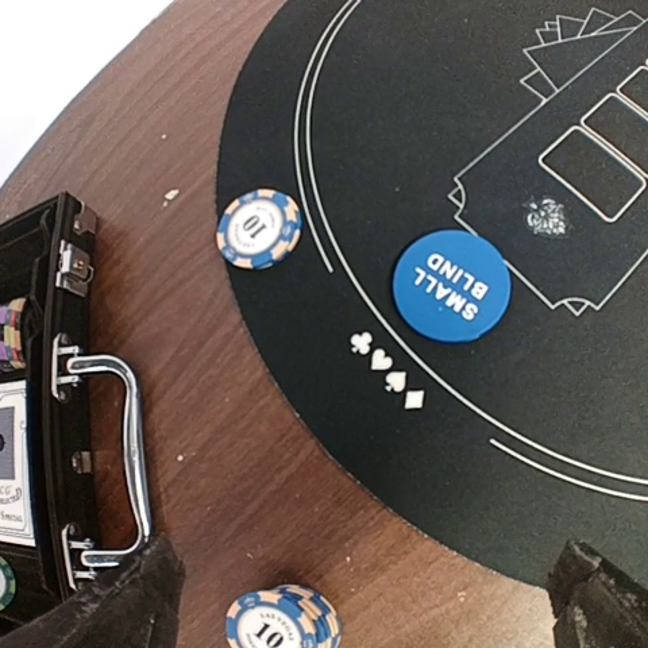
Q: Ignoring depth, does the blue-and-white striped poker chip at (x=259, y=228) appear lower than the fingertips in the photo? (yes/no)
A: No
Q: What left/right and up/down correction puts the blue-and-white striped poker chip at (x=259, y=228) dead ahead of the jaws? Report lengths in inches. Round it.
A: Left 2 in / up 2 in
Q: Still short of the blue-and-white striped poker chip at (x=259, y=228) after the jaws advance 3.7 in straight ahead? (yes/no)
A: Yes
